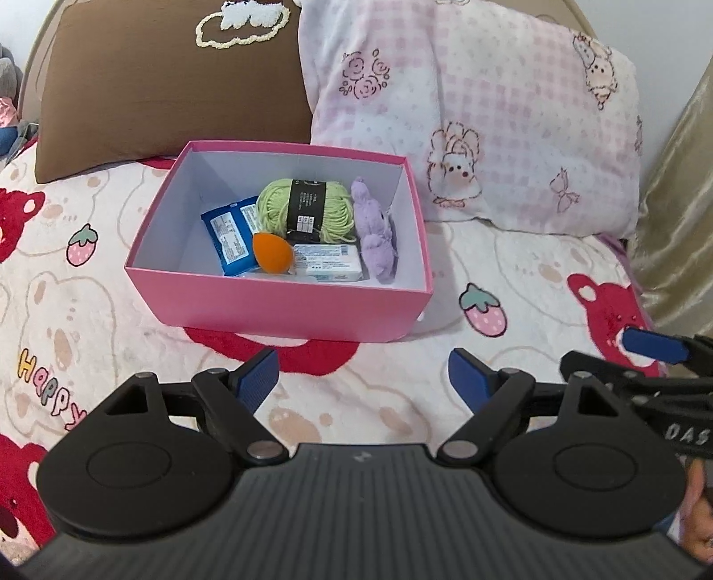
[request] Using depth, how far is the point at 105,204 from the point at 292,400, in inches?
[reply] ~17.1 in
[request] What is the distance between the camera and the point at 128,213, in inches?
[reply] ~16.3 in
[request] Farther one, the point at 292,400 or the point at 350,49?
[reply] the point at 350,49
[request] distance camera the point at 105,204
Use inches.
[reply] ~16.4 in
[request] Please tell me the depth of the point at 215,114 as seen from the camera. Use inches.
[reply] ~17.6 in
